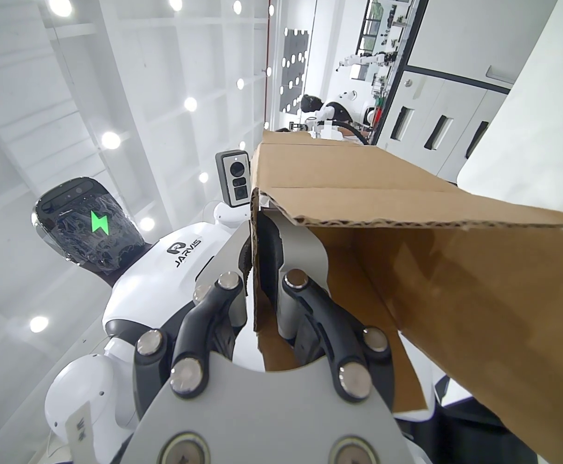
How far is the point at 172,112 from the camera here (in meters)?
3.75

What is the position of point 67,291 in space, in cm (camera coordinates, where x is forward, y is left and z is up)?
(315.6, 322.1, -90.0)

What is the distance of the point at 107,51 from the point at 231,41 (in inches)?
106.76

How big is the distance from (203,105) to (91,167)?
2.32 metres

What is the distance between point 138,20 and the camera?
2.85 metres

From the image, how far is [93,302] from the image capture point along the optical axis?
3.56 metres

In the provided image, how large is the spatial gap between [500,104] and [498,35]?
21.1 centimetres

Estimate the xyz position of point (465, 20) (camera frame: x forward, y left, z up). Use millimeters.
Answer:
(577, -543, 620)

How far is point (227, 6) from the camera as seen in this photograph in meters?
4.07

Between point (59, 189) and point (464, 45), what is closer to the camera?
point (59, 189)

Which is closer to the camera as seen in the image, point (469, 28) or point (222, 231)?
point (222, 231)

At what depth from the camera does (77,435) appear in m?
0.26

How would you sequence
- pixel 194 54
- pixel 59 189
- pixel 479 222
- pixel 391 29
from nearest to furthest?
1. pixel 479 222
2. pixel 59 189
3. pixel 194 54
4. pixel 391 29

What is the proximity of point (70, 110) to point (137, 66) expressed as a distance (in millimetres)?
1126

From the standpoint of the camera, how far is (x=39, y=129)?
2.46 meters

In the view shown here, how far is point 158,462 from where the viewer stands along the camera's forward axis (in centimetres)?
4.4

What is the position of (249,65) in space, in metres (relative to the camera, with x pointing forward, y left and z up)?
(5.196, 0.792, 4.050)

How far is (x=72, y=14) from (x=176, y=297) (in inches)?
166.95

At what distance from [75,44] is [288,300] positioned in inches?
170.99

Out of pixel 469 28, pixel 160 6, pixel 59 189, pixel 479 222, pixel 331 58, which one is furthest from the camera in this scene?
pixel 331 58

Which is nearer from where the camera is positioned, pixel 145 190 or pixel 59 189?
pixel 59 189

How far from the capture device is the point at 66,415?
0.28 m

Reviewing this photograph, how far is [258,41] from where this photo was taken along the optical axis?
17.094 ft
